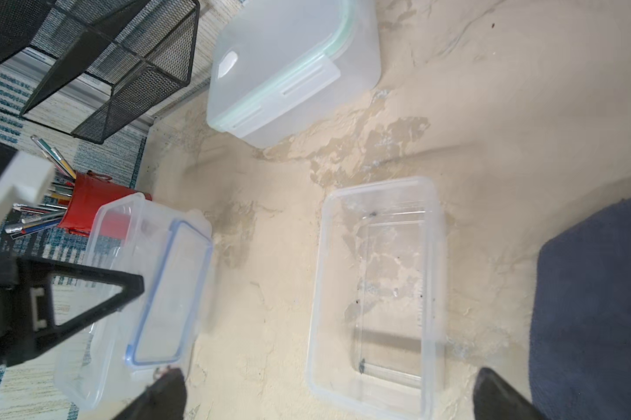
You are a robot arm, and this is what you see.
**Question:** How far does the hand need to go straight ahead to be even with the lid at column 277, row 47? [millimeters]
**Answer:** Something like 254 millimeters.

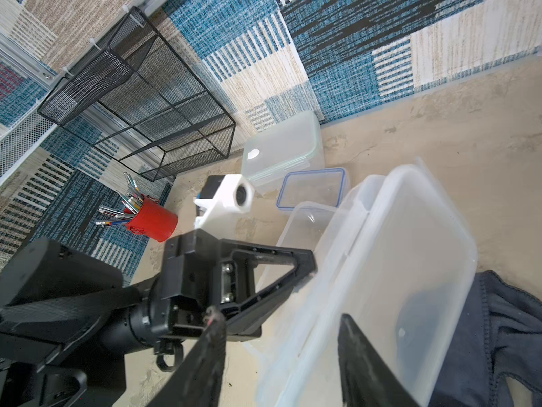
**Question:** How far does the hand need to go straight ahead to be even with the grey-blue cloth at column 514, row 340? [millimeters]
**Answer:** Something like 98 millimeters.

